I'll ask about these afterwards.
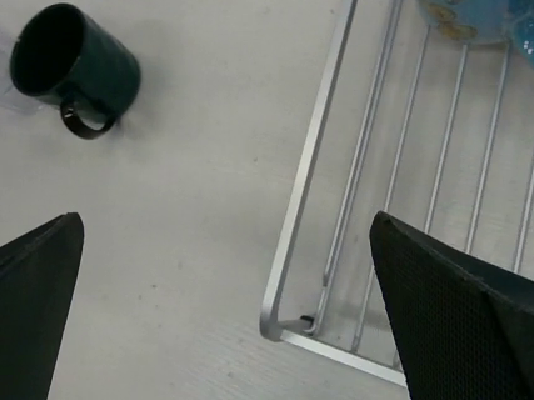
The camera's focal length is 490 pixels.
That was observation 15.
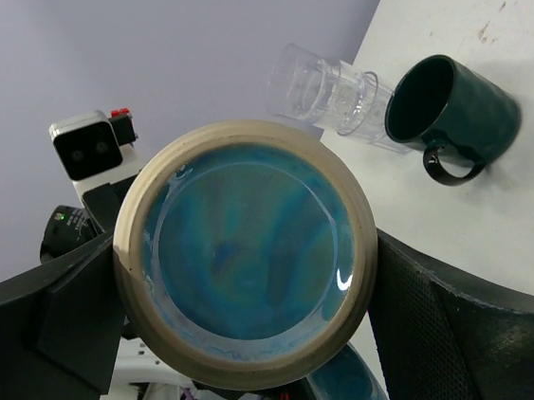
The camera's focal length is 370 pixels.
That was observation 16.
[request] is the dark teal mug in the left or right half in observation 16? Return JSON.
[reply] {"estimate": "right"}
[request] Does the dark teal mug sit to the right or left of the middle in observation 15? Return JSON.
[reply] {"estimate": "left"}
